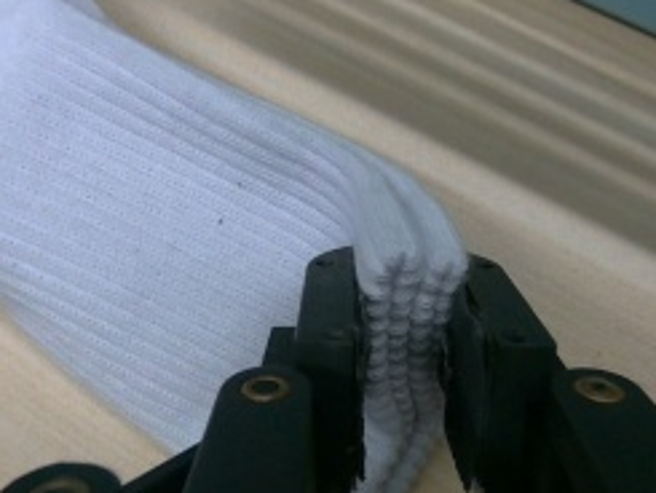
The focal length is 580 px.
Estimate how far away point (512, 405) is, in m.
0.07
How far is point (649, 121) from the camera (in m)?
0.13
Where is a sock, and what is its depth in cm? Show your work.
Pixel: (116, 210)
Opposite edges: (25, 330), (196, 74)
Apparent size = √((196 - 25)² + (330 - 74)²) = 308 px
Real size ≈ 6.2 cm
Distance = focal length × real size / apparent size = 580 × 6.2 / 308 = 11.7 cm
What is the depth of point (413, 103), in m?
0.13
